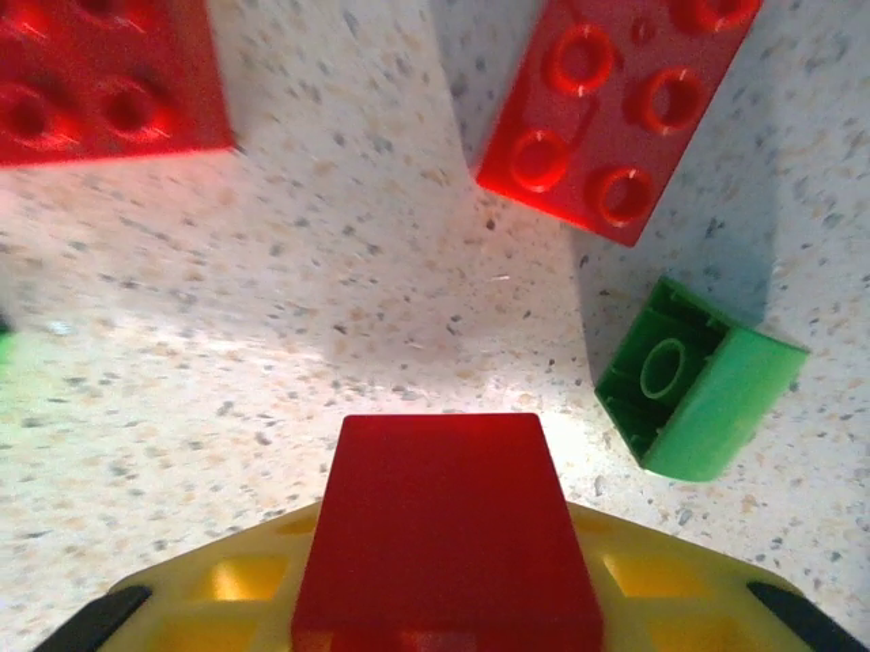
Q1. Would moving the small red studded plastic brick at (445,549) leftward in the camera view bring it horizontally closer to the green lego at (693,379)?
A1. no

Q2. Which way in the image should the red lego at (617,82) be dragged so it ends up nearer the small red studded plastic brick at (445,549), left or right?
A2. left

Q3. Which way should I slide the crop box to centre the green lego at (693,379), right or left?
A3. right

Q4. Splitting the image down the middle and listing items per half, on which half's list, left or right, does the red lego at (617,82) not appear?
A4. left

